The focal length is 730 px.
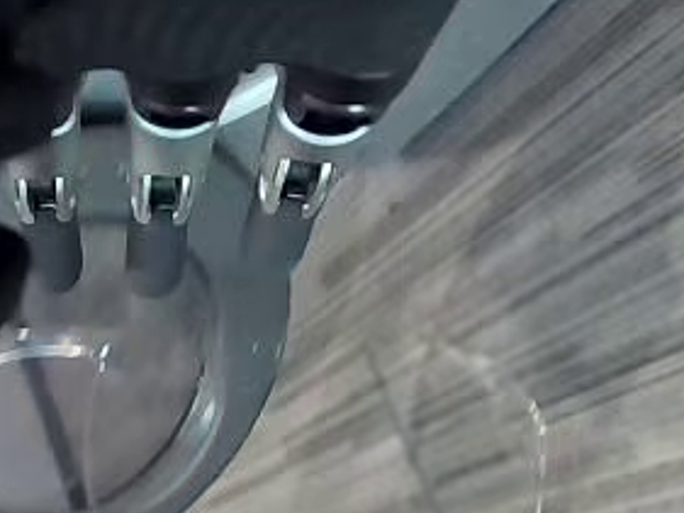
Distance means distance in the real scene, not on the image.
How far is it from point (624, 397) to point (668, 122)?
238 millimetres

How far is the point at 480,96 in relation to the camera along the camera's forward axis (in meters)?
0.83

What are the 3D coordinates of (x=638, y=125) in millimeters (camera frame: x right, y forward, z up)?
(237, 727, 102)

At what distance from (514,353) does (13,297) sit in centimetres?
79.4

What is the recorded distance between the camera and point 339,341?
3.256ft

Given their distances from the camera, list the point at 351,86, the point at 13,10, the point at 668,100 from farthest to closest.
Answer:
the point at 668,100 > the point at 351,86 > the point at 13,10

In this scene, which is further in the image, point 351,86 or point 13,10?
point 351,86

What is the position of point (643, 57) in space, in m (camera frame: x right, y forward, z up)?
(0.235, 0.721, 0.155)

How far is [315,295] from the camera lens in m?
1.02

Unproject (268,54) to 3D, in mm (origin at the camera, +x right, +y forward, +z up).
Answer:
(-8, 81, 21)

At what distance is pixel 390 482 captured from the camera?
0.95m

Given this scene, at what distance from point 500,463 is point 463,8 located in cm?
45.6

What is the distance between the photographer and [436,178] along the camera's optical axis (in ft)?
2.86

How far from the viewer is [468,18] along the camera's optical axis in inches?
28.46

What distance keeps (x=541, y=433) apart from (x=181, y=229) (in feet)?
2.34

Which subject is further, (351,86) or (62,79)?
(351,86)

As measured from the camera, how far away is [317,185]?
15.9 cm

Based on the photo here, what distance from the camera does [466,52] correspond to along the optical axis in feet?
2.53

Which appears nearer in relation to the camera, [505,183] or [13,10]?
[13,10]

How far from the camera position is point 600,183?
753 millimetres

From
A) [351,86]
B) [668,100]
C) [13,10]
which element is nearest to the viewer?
[13,10]

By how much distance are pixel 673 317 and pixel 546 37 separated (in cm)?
27.4

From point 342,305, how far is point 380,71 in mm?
890
